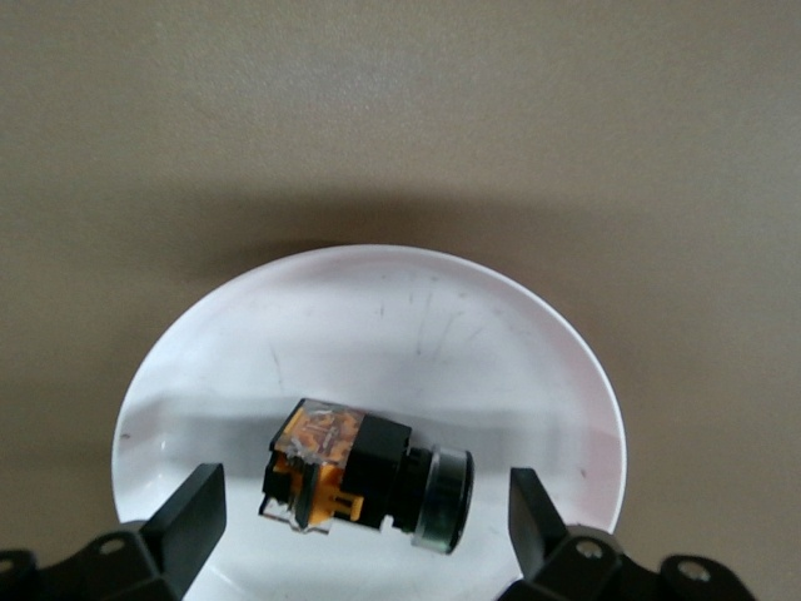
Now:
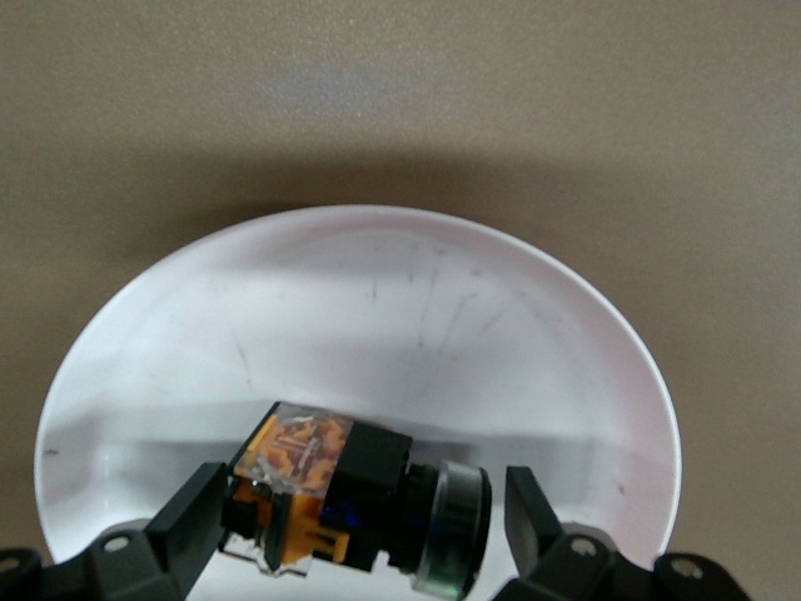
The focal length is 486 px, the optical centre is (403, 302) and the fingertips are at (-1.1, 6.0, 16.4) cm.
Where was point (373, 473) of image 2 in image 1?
[381, 452]
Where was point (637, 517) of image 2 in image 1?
[594, 495]
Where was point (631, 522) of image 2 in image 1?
[590, 499]
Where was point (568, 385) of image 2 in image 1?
[536, 384]
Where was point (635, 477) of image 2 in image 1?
[591, 463]
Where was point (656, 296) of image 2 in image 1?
[605, 314]
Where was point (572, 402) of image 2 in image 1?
[539, 399]
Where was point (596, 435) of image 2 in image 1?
[560, 426]
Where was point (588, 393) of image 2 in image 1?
[552, 392]
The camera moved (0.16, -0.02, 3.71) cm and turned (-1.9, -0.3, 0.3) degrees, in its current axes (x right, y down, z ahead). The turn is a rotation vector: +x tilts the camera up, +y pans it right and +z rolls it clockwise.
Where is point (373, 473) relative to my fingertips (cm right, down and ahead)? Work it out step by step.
In image 1: (381, 452)
Lens distortion: small
Corrected for the turn = (381, 452) rotated by (1.9, 0.3, -0.3) degrees = (384, 435)
Shift in y = 435 - 473 = -38 px
Pixels from centre = 435 - 302 = 133 px
Depth = (focal length × move down - pixels from centre × move ahead) / shift = (486 × (-0.02) - 133 × 3.71) / (-38) = (-9.72 - 493.43) / (-38) = -503.15 / (-38) = 13.2 cm
Right of the camera = (x - centre x) × depth / focal length = (373 - 403) × 13.2 / 486 = -0.8 cm
Down from the camera = (y - centre y) × depth / focal length = (473 - 302) × 13.2 / 486 = 4.6 cm
Offset = (right, down, depth) - fingertips = (-0.8, 4.6, 13.2) - (-1.1, 6.0, 16.4) = (0.3, -1.4, -3.2) cm
Between the fingers? maybe
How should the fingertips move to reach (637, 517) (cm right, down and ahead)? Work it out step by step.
In image 1: (594, 495)
Lens distortion: small
Corrected for the turn = (594, 495) rotated by (1.9, 0.3, -0.3) degrees = (596, 476)
Shift in x = 596 - 637 = -41 px
Pixels from centre = 596 - 403 = 193 px
Depth = (focal length × move right - pixels from centre × move ahead) / shift = (486 × 0.16 - 193 × 3.71) / (-41) = (77.76 - 716.03) / (-41) = -638.27 / (-41) = 15.6 cm
Right of the camera = (x - centre x) × depth / focal length = (637 - 403) × 15.6 / 486 = 7.5 cm
Down from the camera = (y - centre y) × depth / focal length = (517 - 302) × 15.6 / 486 = 6.9 cm
Offset = (right, down, depth) - fingertips = (7.5, 6.9, 15.6) - (-1.1, 6.0, 16.4) = (8.6, 0.9, -0.8) cm
Between the fingers? no
